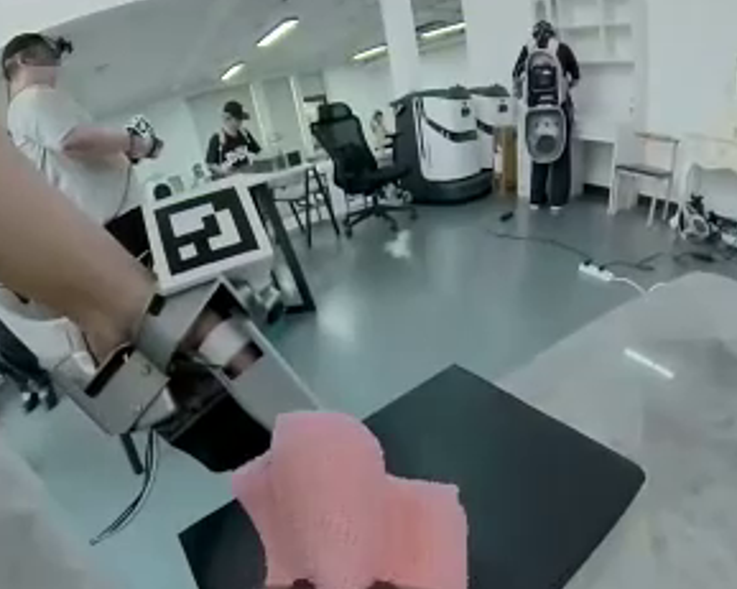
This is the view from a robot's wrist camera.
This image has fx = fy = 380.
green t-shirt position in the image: Green t-shirt not found.
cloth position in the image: (350,518)
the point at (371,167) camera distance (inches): 136.5
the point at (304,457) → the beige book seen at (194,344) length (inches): Not in view.
